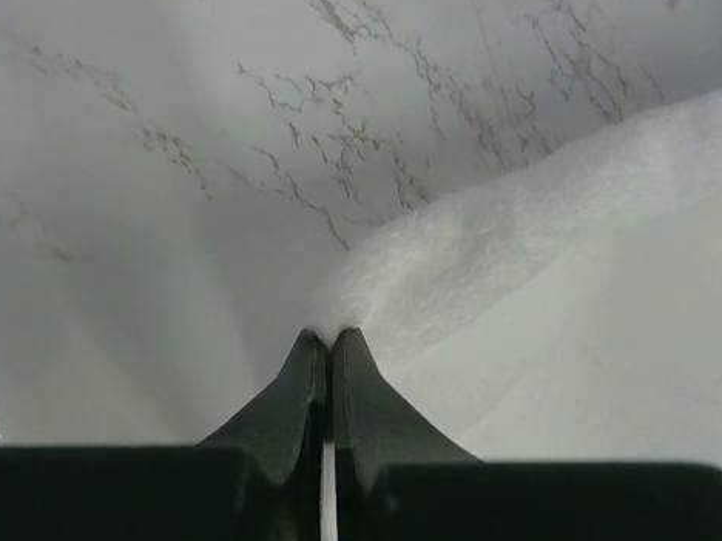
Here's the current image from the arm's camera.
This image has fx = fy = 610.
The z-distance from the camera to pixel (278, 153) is 25 centimeters.
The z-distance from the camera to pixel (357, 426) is 9 centimeters.
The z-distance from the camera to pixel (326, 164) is 26 centimeters.
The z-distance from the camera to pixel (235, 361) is 24 centimeters.
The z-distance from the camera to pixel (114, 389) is 22 centimeters.
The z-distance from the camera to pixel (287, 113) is 26 centimeters.
